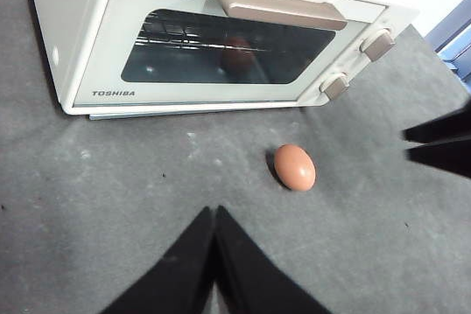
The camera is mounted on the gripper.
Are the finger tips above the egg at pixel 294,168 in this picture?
No.

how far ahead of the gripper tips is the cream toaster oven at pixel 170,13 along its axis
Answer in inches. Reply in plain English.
Depth-wise, along the approach, the cream toaster oven at pixel 170,13 lies in front of the fingers by 8 inches.

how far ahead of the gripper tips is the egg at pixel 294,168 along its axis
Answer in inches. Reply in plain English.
Depth-wise, along the approach, the egg at pixel 294,168 lies in front of the fingers by 12 inches.

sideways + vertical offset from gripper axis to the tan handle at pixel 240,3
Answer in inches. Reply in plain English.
To center the tan handle at pixel 240,3 on the tool axis, the gripper moves 1 inch to the right and 2 inches up.

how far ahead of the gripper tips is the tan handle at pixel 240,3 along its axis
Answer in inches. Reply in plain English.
Depth-wise, along the approach, the tan handle at pixel 240,3 lies in front of the fingers by 8 inches.

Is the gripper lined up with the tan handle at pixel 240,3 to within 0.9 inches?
No

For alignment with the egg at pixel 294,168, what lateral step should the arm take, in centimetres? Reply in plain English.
The horizontal offset in the image from the tool tip to the egg at pixel 294,168 is 9 centimetres to the right.

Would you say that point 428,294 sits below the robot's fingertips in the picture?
Yes.

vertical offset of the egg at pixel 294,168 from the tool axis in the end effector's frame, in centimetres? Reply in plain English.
The gripper's vertical error to the egg at pixel 294,168, expressed in its own frame, is 14 centimetres down.

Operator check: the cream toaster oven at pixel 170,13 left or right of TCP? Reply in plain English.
With respect to the fingers, the cream toaster oven at pixel 170,13 is located on the left.

